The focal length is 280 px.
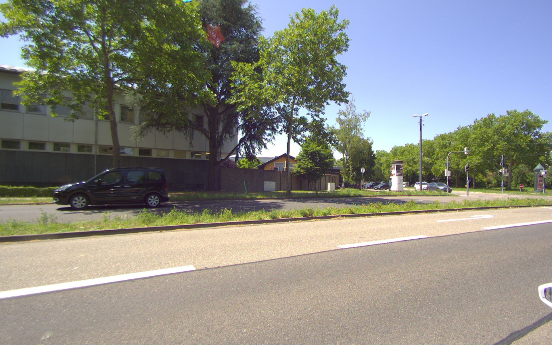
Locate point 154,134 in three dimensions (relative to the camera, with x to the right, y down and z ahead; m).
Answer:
(-11.04, -3.48, 25.29)

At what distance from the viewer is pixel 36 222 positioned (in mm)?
7010

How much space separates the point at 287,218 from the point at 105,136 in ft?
67.7

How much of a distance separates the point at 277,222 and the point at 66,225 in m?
5.58

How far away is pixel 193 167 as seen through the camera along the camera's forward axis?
27.5 metres

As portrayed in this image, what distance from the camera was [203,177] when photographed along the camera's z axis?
28013 millimetres

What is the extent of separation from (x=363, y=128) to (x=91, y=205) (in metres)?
39.8

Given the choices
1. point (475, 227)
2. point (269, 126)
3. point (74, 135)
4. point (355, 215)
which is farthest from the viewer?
point (74, 135)

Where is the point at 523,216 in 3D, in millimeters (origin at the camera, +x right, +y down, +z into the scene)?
(9636, 1603, 11138)

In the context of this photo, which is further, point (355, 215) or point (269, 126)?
point (269, 126)

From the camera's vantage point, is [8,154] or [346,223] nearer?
[346,223]

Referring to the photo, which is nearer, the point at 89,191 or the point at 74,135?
the point at 89,191

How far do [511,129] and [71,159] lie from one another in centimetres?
7333

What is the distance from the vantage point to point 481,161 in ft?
205

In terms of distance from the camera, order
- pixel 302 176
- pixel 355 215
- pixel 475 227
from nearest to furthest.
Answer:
1. pixel 475 227
2. pixel 355 215
3. pixel 302 176

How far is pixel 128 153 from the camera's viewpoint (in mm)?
24746

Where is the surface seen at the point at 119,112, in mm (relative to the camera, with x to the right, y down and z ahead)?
(-14842, -5581, 26488)

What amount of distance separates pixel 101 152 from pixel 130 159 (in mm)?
2134

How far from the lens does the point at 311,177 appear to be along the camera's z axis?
3532 centimetres

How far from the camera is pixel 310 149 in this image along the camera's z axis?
111 ft

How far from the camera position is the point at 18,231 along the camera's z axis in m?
6.46

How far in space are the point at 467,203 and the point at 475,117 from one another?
69.0 m

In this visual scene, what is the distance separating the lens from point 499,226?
8.92 metres
